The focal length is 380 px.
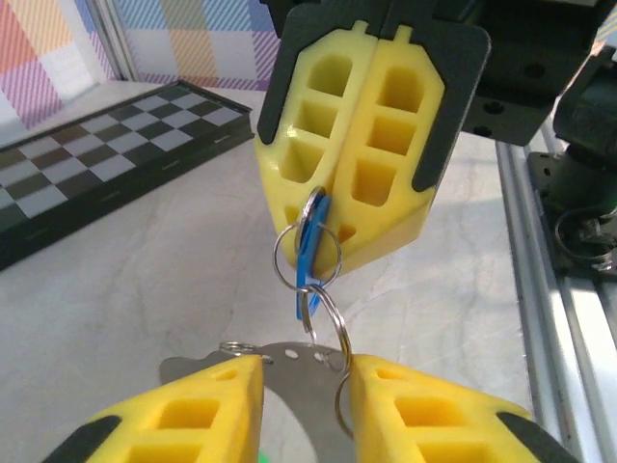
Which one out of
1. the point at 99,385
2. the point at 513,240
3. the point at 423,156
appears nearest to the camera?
the point at 423,156

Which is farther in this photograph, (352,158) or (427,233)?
(427,233)

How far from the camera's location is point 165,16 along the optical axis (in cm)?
71.3

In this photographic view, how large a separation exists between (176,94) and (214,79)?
22.0 cm

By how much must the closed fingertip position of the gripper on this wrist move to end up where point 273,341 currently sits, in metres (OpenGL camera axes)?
(-0.025, -0.053, -0.213)

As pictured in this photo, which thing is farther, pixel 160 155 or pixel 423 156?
pixel 160 155

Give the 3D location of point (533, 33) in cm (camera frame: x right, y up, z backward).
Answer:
(6.7, 5.8, -10.9)

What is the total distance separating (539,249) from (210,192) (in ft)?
1.18

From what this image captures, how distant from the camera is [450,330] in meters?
0.31

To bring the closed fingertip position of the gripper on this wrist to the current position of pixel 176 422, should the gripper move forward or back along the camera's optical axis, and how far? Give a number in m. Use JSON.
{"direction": "back", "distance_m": 0.020}

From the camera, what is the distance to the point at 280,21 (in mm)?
133

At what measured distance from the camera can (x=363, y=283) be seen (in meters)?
0.34

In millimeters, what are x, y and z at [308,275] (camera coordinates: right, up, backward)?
(2, -12, -104)

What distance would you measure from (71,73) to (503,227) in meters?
0.76

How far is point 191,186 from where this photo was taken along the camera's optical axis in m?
0.47

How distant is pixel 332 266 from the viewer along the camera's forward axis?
0.10 meters

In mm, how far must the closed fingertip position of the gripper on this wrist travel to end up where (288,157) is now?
58

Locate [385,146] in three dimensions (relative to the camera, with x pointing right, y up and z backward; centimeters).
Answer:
(2.2, 2.3, -10.1)

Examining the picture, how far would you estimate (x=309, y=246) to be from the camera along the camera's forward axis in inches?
3.88

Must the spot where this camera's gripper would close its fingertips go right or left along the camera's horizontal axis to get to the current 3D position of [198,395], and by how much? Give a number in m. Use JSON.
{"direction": "left", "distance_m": 0.021}

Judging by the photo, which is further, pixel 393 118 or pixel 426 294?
pixel 426 294

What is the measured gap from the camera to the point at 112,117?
527 millimetres

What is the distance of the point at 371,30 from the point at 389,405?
0.09m

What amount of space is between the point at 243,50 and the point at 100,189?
43.8 centimetres

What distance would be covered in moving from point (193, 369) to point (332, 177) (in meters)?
0.24

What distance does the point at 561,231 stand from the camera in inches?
14.34

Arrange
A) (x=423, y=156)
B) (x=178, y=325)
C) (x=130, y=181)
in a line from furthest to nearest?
(x=130, y=181), (x=178, y=325), (x=423, y=156)
